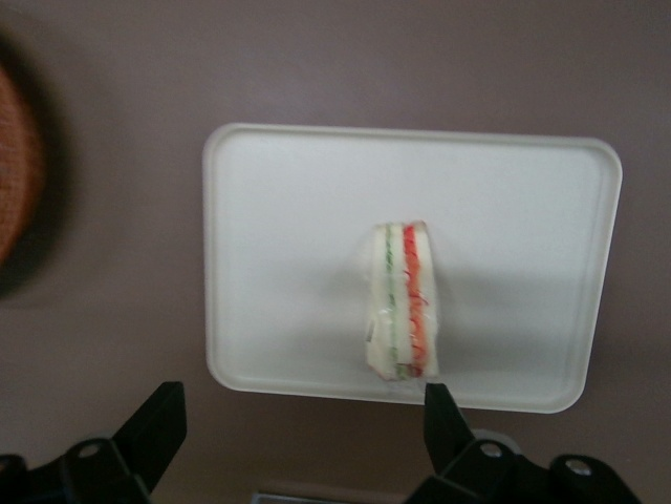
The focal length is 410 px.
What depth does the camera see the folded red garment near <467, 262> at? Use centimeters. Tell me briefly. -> No folded red garment in view, so I can't say.
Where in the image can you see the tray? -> <284, 232>
